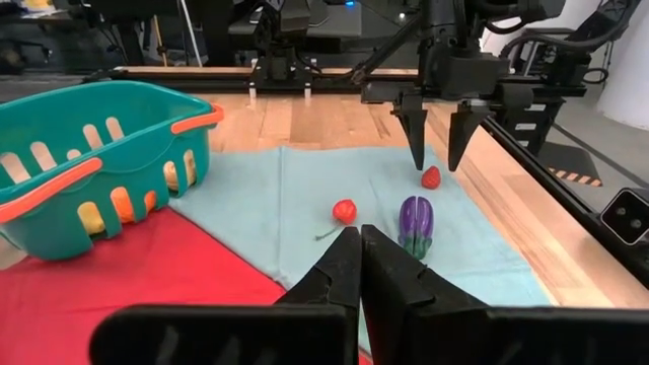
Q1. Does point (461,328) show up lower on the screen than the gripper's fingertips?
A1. Yes.

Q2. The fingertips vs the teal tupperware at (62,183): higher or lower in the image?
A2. Lower.

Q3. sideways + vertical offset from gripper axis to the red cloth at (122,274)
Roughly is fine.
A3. 184 mm to the left, then 108 mm down.

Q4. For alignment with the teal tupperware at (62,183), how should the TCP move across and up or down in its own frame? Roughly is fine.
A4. 203 mm to the left, then 23 mm down.

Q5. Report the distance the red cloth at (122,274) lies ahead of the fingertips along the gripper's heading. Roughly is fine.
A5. Roughly 135 mm.

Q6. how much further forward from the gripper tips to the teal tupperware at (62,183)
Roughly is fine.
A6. Roughly 125 mm.

